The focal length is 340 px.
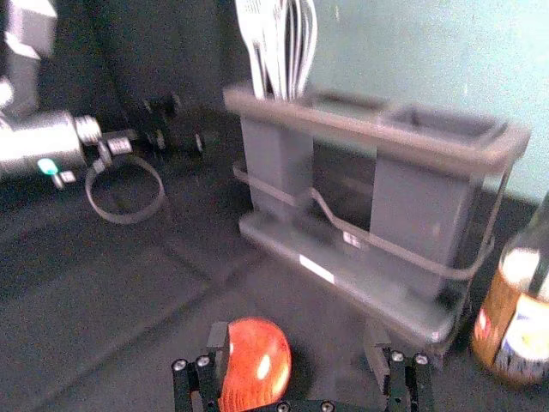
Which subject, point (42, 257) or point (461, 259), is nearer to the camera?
point (461, 259)

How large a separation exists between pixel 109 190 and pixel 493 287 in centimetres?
48.1

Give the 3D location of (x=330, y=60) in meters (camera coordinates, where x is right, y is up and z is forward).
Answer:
(0.144, 0.372, 0.855)

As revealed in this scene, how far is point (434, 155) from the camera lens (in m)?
0.183

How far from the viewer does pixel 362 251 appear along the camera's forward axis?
0.341 metres

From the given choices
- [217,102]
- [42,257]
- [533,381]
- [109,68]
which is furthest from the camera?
[217,102]

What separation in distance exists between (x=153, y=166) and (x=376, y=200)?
1.372 ft

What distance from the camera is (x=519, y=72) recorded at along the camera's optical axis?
0.595 metres

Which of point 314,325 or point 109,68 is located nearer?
point 314,325

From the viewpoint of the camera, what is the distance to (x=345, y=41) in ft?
2.633

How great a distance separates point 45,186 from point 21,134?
0.734ft

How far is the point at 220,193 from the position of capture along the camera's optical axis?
1.540 ft

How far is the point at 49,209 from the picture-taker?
18.34 inches

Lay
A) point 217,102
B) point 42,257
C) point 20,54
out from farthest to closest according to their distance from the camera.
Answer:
point 217,102 > point 42,257 > point 20,54

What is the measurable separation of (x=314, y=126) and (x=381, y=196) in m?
0.068

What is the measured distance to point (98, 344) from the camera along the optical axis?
0.283m

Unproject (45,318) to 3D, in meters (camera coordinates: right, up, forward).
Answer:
(-0.213, -0.104, 0.311)

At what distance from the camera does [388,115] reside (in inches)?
8.70

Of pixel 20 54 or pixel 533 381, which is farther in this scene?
pixel 20 54

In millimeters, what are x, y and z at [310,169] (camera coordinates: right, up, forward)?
(36, 37, 333)

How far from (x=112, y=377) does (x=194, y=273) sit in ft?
0.383

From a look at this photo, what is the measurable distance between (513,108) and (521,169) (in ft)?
0.400

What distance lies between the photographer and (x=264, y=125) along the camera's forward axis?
297 mm
